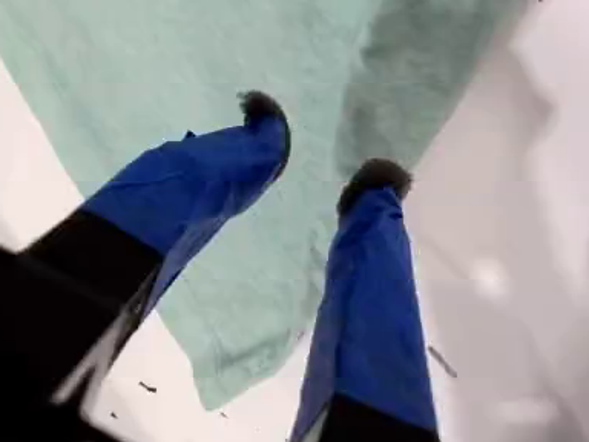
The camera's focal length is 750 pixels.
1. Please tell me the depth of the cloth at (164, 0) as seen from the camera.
30.3 centimetres
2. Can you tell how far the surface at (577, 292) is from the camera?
27.5 centimetres
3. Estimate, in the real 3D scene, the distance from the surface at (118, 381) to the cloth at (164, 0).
20.0 centimetres
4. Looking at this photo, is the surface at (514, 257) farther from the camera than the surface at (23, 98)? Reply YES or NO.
NO
